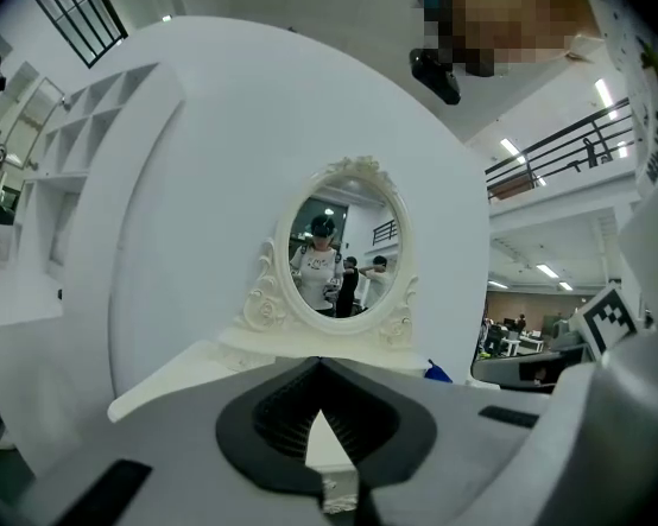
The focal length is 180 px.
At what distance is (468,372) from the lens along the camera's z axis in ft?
2.70

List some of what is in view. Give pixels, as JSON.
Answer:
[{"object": "mirror", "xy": [340, 259]}]

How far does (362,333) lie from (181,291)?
2.342 feet

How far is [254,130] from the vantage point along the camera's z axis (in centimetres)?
65.6

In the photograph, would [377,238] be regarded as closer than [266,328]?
No

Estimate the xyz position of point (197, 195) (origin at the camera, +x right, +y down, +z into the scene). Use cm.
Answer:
(-51.7, -27.6, 59.3)

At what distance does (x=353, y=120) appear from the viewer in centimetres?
74.8

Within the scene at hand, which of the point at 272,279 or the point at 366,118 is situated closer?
the point at 272,279

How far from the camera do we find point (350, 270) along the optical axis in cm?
69.3

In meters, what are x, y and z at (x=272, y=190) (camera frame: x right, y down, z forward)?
(-0.215, -0.282, 0.650)

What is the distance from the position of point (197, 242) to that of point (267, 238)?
279mm

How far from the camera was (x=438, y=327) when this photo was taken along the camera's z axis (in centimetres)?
75.4

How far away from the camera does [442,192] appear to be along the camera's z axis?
0.83 m

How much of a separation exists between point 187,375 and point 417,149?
1.31 m

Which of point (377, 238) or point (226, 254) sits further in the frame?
point (377, 238)

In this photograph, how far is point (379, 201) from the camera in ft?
2.41

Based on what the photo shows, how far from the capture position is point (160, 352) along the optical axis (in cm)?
51.2

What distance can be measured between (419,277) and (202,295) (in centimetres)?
88.2
